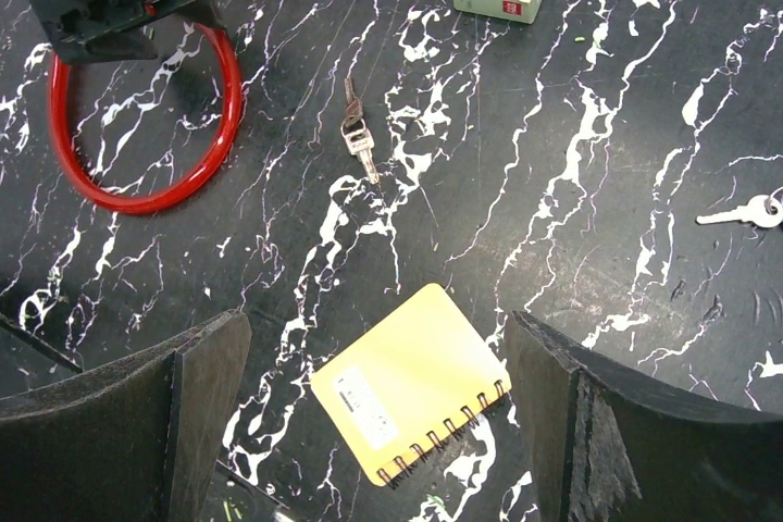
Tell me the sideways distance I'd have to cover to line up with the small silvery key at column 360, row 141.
left 1.5 centimeters
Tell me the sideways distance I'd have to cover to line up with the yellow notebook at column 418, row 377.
right 2.1 centimeters
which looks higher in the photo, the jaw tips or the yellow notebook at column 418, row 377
the jaw tips
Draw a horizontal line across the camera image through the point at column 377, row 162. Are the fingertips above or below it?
below
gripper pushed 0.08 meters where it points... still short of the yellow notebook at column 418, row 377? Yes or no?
no
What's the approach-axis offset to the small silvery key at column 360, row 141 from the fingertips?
19.3 centimeters
